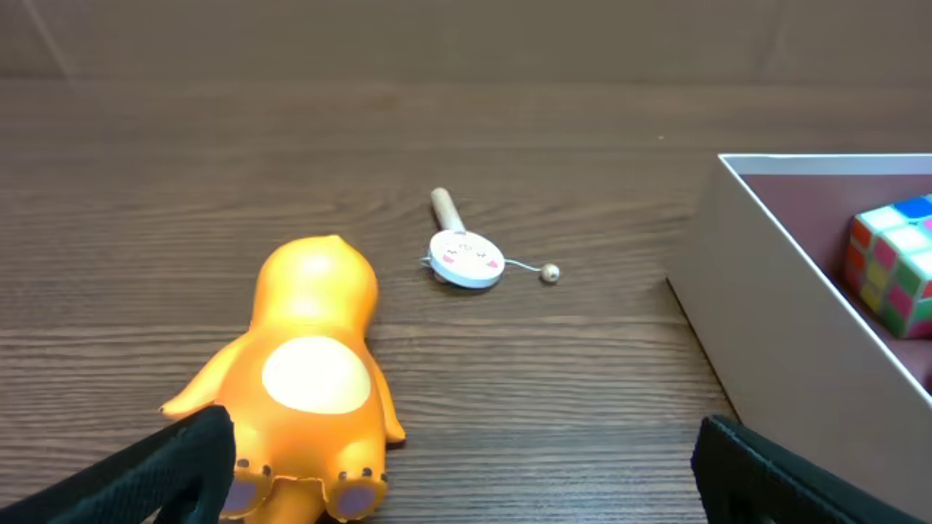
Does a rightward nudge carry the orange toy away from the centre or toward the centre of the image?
toward the centre
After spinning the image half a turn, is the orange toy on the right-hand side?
yes
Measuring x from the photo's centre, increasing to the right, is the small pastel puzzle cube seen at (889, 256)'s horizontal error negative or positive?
positive
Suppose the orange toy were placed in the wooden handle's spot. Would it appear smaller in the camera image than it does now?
yes
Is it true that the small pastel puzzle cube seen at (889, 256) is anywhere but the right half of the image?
no
